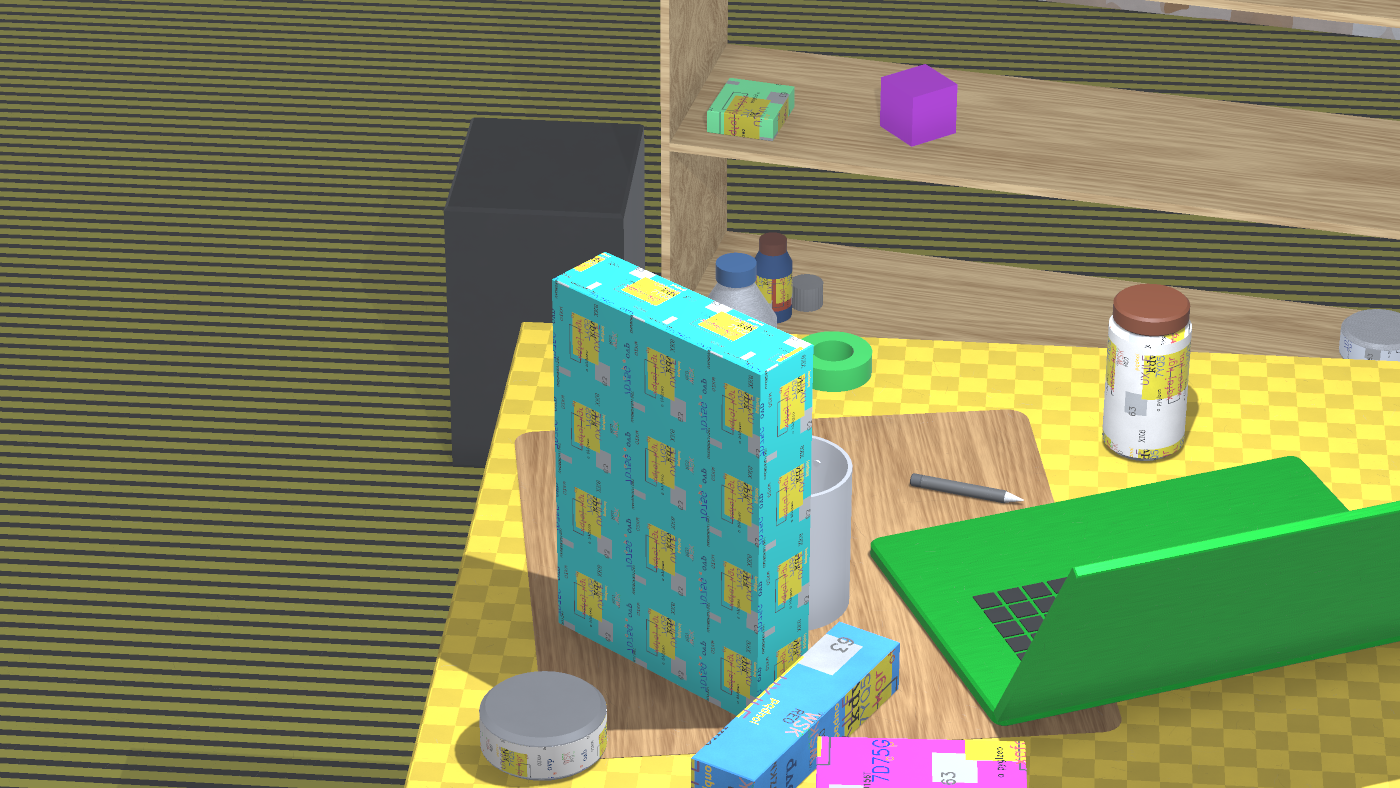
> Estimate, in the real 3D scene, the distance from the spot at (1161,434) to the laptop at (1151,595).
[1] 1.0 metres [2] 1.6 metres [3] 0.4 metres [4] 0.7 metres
3
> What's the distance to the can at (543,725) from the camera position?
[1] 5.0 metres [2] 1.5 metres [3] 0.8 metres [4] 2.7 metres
4
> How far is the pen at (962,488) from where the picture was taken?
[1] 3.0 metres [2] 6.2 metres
1
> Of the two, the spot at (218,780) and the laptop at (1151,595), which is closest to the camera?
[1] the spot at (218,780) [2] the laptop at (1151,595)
2
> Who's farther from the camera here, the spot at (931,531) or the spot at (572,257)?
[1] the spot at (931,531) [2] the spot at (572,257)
2
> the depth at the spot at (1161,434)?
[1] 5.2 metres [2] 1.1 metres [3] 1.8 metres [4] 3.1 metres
4
